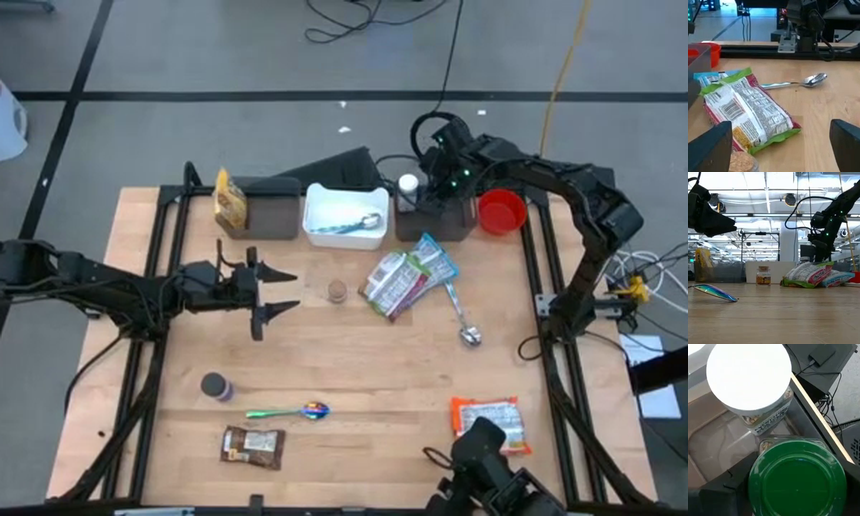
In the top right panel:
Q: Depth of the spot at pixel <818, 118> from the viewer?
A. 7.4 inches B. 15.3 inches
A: B
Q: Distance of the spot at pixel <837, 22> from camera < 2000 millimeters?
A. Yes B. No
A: A
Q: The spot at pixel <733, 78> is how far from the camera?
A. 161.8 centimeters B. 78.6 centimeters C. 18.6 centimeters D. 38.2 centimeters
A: D
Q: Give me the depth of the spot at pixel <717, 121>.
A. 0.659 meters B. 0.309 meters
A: B
